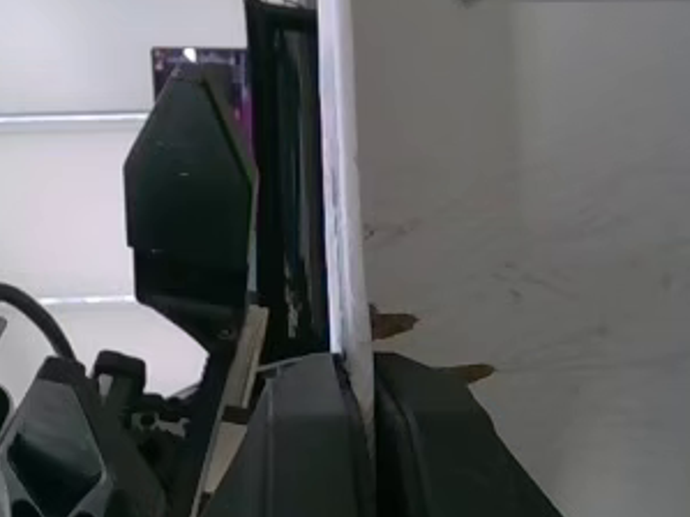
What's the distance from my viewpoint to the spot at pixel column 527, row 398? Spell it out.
one hundred thirty-one millimetres
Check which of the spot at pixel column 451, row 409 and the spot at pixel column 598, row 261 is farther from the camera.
the spot at pixel column 598, row 261
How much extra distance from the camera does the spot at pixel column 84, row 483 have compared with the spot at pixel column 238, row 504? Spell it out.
seventy-four millimetres
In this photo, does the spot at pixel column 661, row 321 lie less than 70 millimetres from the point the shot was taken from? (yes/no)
no
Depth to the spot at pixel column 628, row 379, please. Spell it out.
one hundred thirty-four millimetres
